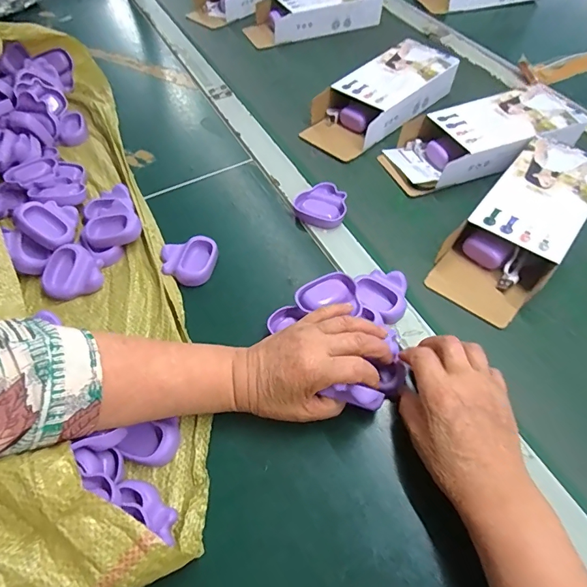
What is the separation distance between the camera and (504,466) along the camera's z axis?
0.290 meters

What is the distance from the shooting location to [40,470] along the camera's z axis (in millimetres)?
268

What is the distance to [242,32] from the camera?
2.675 feet

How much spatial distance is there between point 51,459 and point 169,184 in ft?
1.250

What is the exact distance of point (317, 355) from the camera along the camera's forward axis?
335 mm

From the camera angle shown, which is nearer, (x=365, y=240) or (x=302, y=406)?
(x=302, y=406)

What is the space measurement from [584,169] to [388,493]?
411mm

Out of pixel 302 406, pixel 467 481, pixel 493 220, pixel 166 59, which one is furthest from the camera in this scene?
pixel 166 59

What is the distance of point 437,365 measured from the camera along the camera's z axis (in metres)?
0.329

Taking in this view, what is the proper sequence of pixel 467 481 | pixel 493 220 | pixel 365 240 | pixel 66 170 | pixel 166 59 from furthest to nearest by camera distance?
pixel 166 59
pixel 66 170
pixel 365 240
pixel 493 220
pixel 467 481

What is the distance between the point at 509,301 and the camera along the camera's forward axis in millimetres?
438

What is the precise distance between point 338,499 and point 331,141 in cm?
46.4

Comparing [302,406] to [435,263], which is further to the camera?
[435,263]

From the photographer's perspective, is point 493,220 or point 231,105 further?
point 231,105

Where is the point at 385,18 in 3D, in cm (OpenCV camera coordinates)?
(17.2, -51.5, 78.9)

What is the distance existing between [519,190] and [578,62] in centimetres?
41.0

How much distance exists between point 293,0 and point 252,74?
14.2 cm

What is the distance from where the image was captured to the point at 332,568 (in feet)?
1.034

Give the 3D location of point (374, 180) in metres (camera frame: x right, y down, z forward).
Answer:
(0.106, -0.148, 0.552)

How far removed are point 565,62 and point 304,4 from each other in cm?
44.5

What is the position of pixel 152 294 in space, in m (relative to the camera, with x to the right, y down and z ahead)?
(-0.153, 0.001, 0.457)

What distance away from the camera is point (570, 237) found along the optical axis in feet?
1.387

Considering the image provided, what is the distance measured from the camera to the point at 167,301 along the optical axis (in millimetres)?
446
